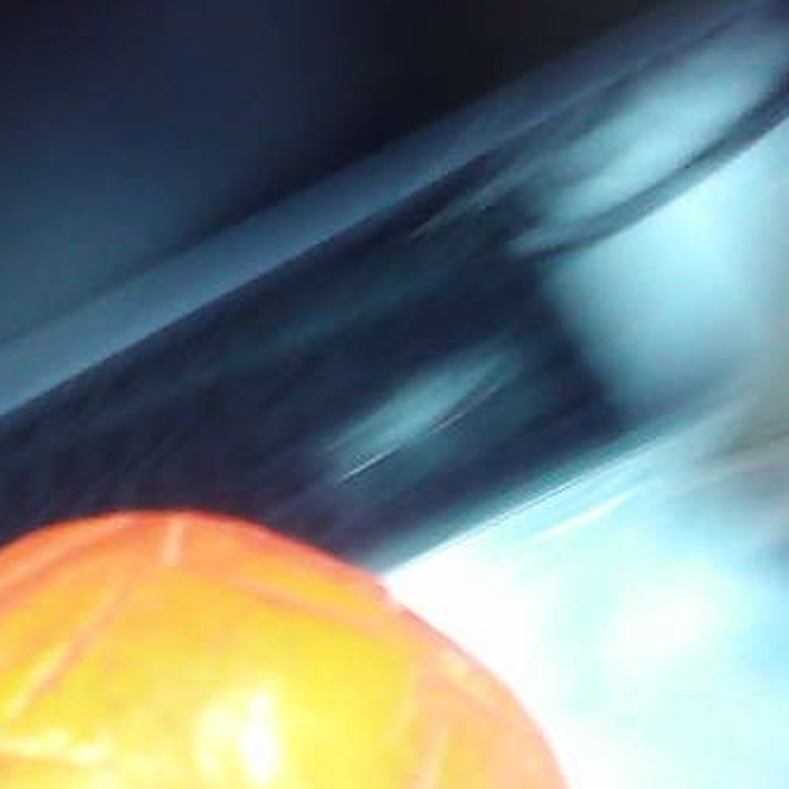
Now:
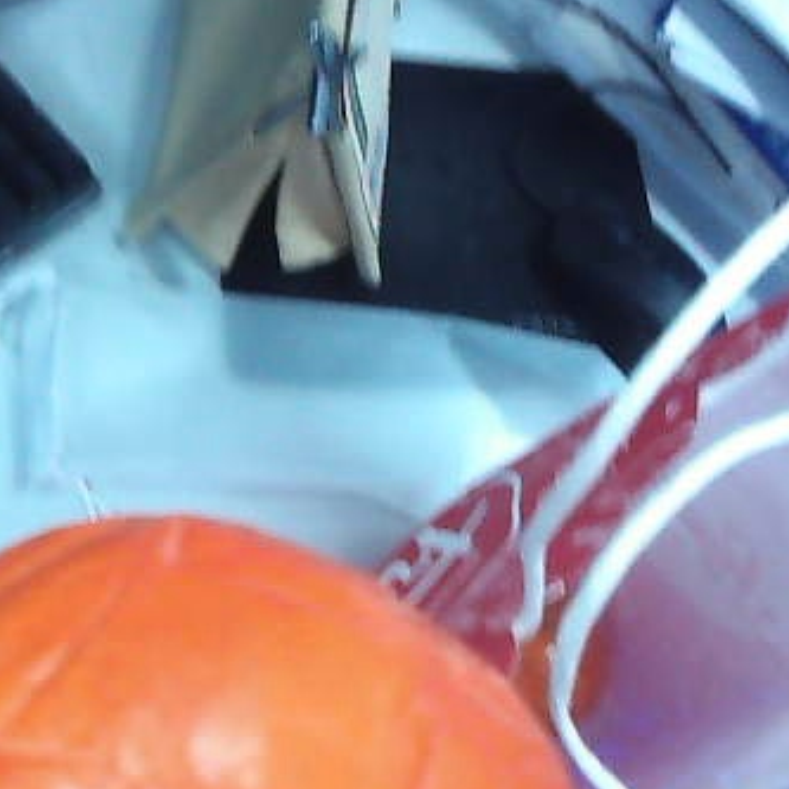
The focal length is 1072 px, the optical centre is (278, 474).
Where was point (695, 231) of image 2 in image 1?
out of view
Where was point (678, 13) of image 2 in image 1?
out of view
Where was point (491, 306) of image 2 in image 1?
out of view
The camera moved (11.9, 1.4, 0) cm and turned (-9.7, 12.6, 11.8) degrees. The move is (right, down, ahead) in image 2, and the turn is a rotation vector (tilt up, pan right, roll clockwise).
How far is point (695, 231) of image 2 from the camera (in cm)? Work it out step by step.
Match in image 1: out of view, so can't triangulate
Depth ≈ 62.0 cm
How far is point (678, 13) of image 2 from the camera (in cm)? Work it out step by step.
Match in image 1: out of view, so can't triangulate
Depth ≈ 55.3 cm
